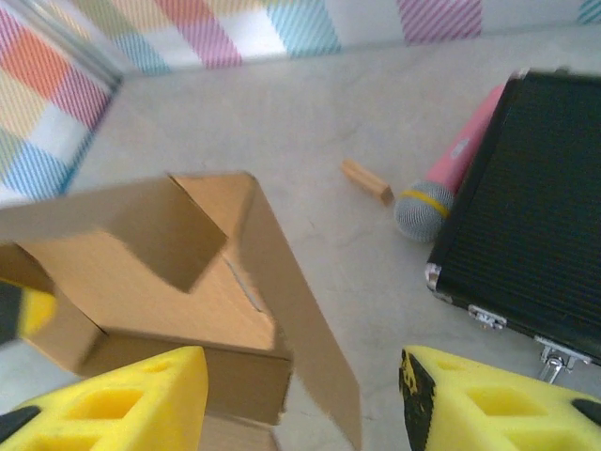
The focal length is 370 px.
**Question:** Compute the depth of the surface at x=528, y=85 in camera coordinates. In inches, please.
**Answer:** 11.9 in

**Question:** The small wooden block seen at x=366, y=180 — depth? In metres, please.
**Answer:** 0.376 m

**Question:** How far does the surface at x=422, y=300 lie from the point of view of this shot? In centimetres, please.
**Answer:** 33.7 cm

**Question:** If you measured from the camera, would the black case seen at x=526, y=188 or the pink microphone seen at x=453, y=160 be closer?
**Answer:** The black case

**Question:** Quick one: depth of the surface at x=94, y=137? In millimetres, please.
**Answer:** 708 mm

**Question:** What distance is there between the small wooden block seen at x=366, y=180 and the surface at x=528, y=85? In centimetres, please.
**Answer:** 15.8 cm

